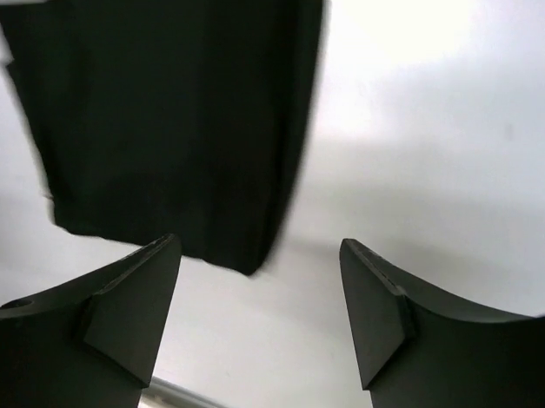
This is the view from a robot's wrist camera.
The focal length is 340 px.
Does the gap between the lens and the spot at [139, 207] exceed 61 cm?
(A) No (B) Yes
(A)
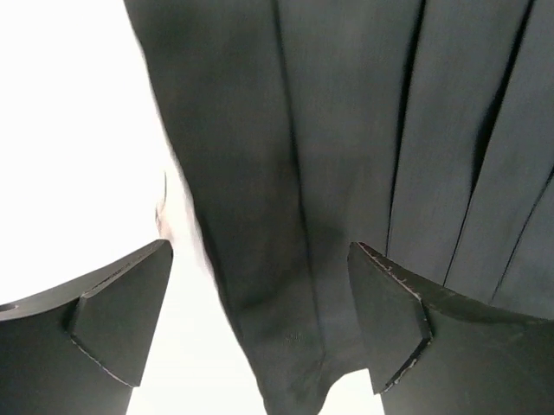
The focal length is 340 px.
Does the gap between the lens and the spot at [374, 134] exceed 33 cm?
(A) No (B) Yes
(A)
